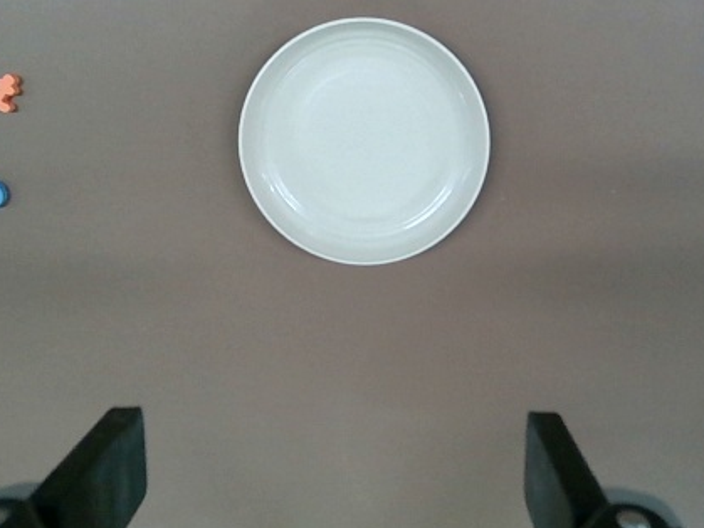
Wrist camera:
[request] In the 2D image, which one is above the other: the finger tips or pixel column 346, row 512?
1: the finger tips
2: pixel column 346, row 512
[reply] 1
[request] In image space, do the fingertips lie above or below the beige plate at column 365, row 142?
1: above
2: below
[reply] 2
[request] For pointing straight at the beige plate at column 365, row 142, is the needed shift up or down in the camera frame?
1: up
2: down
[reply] 1
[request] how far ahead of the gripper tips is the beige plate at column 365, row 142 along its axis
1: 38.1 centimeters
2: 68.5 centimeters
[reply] 1
